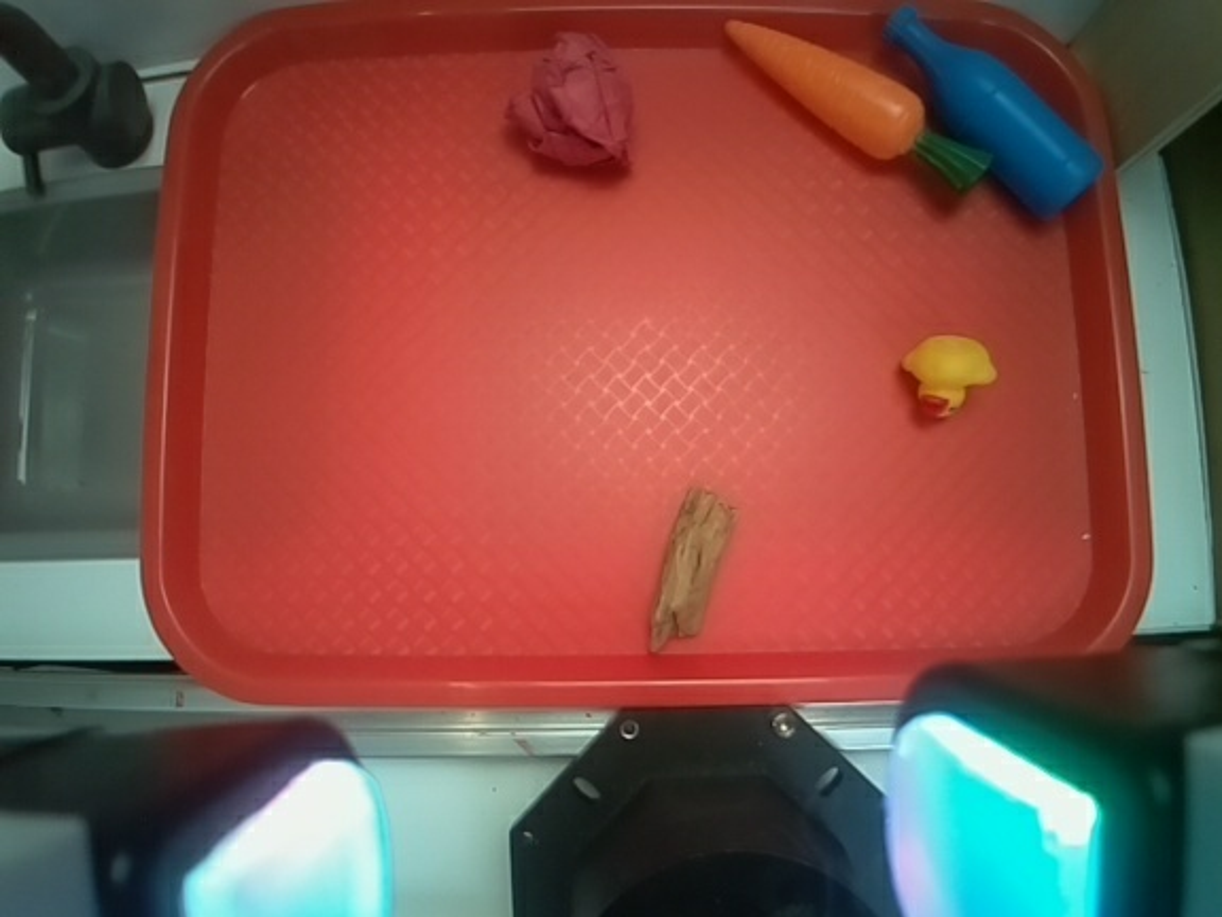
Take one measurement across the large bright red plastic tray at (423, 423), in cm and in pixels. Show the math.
Actual size ≈ 40.9 cm
Edges: (151, 354), (1136, 354)
Size in pixels = 1136 − 151 = 985 px
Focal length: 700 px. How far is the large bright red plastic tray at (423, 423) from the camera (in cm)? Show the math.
Depth = focal length × actual size / size in pixels = 700 × 40.9 / 985 = 29.1 cm
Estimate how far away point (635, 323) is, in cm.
29.4
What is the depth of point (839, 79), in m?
0.284
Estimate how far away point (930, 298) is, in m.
0.295
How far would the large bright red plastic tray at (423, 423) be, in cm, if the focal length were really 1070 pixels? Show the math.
Depth = focal length × actual size / size in pixels = 1070 × 40.9 / 985 = 44.4 cm
